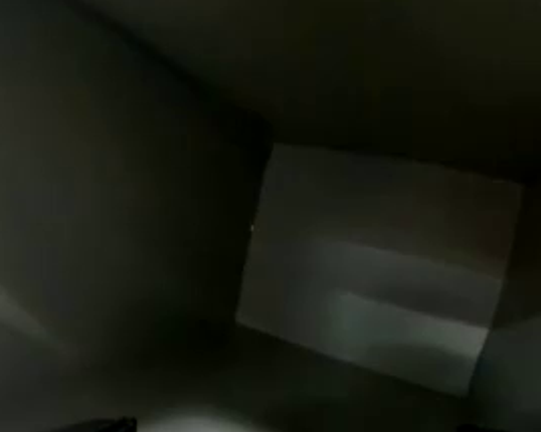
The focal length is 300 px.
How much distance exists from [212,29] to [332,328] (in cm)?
29.8

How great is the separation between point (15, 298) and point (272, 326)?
27.3 cm

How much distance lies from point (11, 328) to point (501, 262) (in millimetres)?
399

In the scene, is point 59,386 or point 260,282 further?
point 260,282

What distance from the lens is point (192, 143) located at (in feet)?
0.861

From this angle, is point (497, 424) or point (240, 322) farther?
point (240, 322)

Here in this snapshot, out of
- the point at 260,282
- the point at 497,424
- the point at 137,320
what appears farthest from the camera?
the point at 260,282

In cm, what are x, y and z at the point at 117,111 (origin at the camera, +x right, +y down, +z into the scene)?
(-10.0, -7.2, 19.3)

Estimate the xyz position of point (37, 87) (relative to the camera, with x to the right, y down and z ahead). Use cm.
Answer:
(-12.5, -7.4, 14.3)

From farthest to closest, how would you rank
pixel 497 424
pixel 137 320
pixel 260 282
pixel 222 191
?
pixel 260 282, pixel 222 191, pixel 137 320, pixel 497 424

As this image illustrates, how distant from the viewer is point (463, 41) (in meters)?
0.117

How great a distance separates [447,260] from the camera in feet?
0.915

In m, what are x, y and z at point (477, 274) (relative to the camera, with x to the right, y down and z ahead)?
(0.208, 0.052, 0.263)

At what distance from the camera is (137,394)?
183 mm

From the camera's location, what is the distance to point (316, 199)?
1.147 ft

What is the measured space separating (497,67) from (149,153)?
8.81 inches

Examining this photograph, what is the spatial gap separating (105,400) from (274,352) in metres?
0.189

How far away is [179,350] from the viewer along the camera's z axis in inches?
10.94

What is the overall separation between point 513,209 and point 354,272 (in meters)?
0.179

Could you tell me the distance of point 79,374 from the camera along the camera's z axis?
17.9 centimetres

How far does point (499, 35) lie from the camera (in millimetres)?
103

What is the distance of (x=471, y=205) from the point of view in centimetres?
27.5

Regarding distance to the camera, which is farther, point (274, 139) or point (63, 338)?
point (274, 139)
